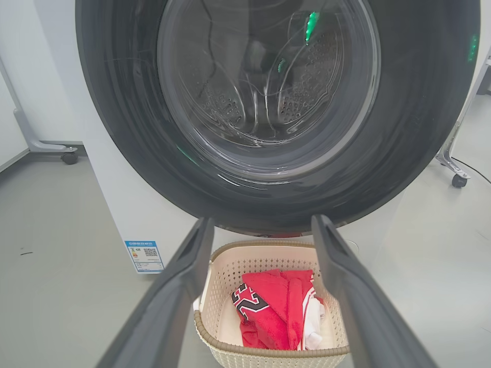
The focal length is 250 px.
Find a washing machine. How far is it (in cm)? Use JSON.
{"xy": [267, 109], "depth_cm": 41.5}
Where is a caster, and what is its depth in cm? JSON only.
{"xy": [460, 180], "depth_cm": 102.0}
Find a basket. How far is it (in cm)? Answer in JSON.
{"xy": [255, 256], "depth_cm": 51.8}
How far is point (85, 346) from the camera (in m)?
0.401
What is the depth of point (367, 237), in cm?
52.5
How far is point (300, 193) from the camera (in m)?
0.406
